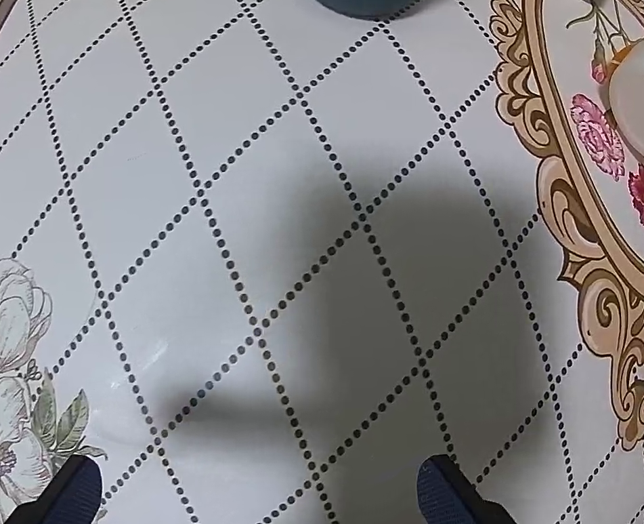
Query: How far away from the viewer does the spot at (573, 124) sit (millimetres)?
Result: 188 mm
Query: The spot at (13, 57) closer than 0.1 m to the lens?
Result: no
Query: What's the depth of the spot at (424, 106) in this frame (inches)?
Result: 7.2 in
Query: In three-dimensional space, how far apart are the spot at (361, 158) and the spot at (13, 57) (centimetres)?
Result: 21.8 cm
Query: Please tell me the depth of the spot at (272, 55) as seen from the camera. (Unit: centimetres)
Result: 18.4 cm
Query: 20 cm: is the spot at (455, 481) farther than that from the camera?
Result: no
